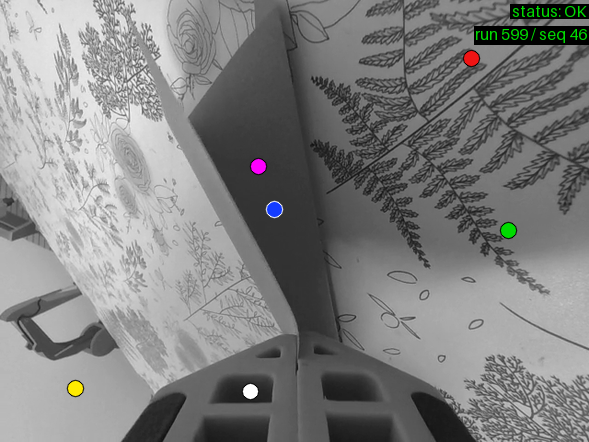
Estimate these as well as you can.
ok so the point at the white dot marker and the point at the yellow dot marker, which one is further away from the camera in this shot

The point at the yellow dot marker.

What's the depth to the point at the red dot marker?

7.2 cm.

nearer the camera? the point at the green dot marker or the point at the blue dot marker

The point at the green dot marker.

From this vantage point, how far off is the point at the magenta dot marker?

11.1 cm.

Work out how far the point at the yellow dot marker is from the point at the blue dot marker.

67.1 cm.

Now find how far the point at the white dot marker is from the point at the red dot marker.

8.1 cm.

